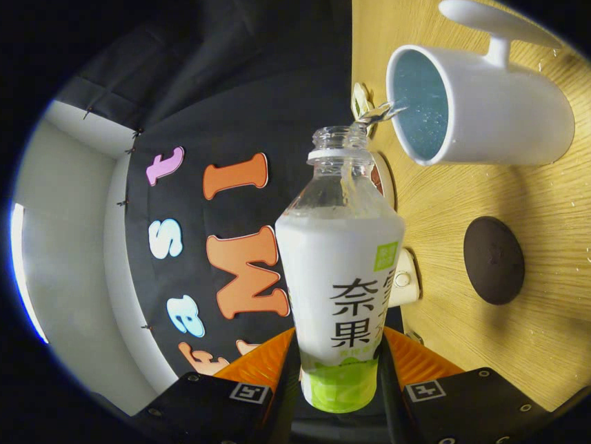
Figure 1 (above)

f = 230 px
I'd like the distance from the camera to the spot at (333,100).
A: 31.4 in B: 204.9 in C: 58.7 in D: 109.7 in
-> A: 31.4 in
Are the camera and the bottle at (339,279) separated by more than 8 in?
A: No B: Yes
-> A: No
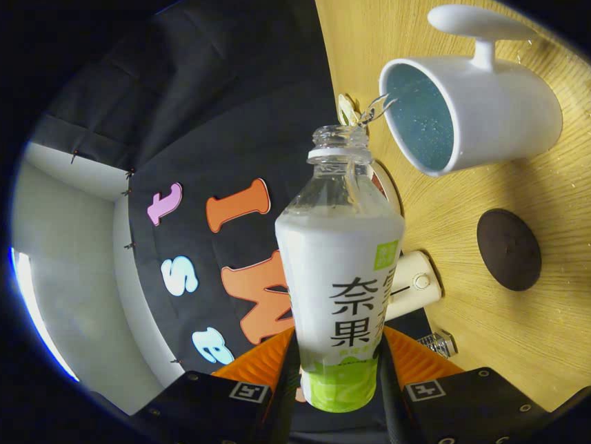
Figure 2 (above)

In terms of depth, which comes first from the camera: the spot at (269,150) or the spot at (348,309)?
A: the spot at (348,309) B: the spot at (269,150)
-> A: the spot at (348,309)
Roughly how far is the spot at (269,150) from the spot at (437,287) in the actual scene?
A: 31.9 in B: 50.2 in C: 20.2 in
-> A: 31.9 in
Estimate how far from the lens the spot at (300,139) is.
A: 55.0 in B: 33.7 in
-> B: 33.7 in
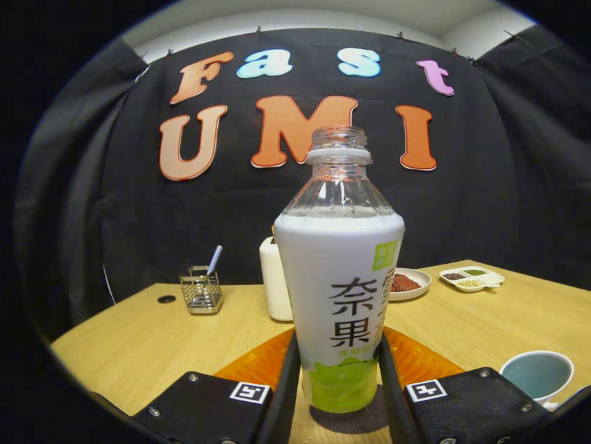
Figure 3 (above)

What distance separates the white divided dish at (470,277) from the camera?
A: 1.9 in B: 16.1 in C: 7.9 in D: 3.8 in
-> B: 16.1 in
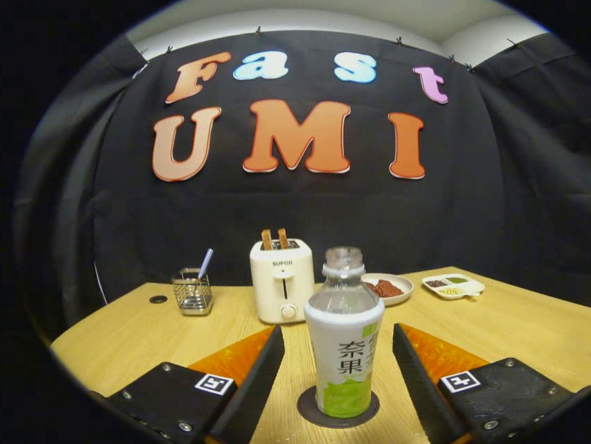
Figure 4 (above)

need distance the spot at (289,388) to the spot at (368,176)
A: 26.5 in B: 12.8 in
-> A: 26.5 in
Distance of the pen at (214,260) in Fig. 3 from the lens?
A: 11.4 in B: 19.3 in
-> B: 19.3 in
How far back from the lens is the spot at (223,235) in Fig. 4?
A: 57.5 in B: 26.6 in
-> B: 26.6 in
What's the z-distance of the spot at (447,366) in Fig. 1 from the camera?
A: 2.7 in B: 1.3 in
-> A: 2.7 in
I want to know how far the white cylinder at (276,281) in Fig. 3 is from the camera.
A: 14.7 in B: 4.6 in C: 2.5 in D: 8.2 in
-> A: 14.7 in
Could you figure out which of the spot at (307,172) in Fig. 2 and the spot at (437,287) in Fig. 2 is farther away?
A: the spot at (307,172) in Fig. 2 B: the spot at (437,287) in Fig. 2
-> A: the spot at (307,172) in Fig. 2
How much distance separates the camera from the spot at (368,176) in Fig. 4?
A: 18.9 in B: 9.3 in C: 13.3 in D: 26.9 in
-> D: 26.9 in
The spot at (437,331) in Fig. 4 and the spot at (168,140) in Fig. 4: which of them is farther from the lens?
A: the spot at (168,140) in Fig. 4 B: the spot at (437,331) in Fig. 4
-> A: the spot at (168,140) in Fig. 4
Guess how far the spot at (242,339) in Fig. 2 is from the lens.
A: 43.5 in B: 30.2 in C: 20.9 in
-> B: 30.2 in
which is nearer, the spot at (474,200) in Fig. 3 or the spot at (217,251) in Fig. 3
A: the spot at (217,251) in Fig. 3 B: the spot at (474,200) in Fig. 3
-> A: the spot at (217,251) in Fig. 3
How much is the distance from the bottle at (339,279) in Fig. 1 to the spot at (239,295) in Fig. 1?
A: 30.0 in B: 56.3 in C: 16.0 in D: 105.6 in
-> A: 30.0 in
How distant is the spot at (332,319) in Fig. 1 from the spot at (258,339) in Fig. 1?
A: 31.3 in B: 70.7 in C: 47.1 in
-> A: 31.3 in
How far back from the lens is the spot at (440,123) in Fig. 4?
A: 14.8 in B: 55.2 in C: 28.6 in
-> C: 28.6 in
